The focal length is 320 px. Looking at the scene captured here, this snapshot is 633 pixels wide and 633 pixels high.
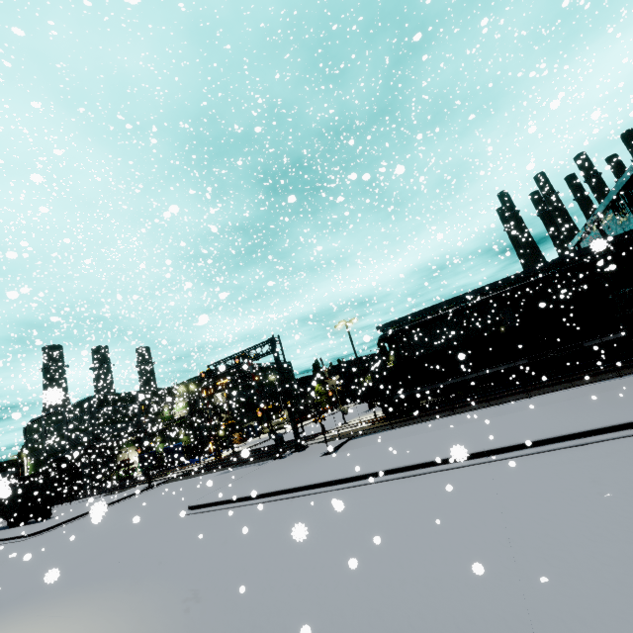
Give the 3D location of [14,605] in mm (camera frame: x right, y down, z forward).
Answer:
(-9428, 9026, 9875)

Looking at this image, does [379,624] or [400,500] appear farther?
[400,500]

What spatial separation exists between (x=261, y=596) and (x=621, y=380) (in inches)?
745

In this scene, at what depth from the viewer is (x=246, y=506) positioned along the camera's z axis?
13.3 meters

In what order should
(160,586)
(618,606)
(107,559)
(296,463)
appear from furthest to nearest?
(296,463)
(107,559)
(160,586)
(618,606)

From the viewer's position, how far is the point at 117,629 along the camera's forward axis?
663 centimetres

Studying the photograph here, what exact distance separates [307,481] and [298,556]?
6099 millimetres

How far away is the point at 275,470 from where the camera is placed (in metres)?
18.4

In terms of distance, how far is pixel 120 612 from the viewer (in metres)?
7.33

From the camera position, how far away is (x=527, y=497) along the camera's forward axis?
7027mm

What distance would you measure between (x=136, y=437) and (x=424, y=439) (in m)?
60.1

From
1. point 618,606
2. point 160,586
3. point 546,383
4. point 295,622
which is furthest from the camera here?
point 546,383

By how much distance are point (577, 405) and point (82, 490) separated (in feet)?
208

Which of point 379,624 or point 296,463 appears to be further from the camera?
point 296,463

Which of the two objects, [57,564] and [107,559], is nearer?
[107,559]

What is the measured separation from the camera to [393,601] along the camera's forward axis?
4.98 meters

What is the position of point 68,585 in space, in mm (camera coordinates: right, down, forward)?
(-8042, 8716, 10273)

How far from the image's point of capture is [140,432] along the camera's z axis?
59.1m

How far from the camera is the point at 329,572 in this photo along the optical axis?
638 cm

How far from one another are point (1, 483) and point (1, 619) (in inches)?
450

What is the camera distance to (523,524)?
6.02 m

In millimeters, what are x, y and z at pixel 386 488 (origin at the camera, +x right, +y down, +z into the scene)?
(2294, 5646, 10414)

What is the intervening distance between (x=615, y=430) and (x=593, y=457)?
6.16 feet
